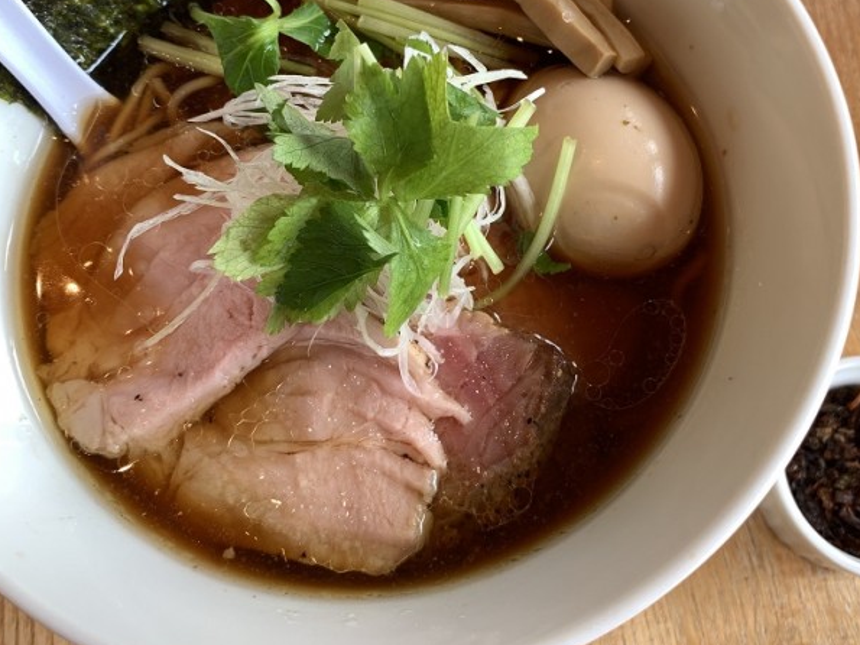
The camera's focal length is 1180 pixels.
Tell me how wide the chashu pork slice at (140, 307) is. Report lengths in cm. 5.8 centimetres
